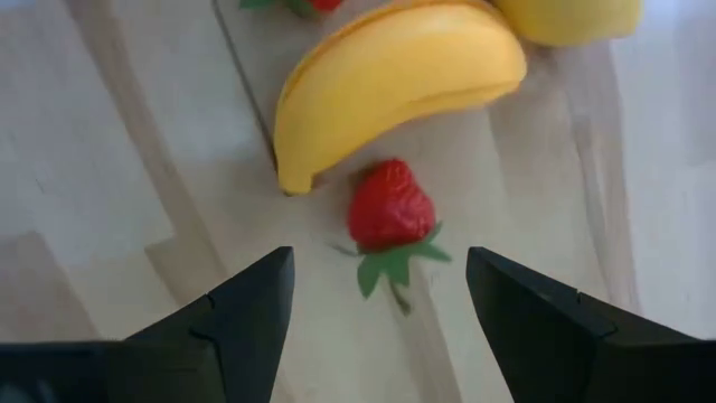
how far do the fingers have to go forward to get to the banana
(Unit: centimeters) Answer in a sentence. The banana lies ahead of the gripper tips, along the gripper axis, by 2.3 centimetres.
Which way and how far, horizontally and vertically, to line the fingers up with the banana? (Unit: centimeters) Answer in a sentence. The gripper is lined up with the banana once it moves 0.2 centimetres right and 5.3 centimetres up.
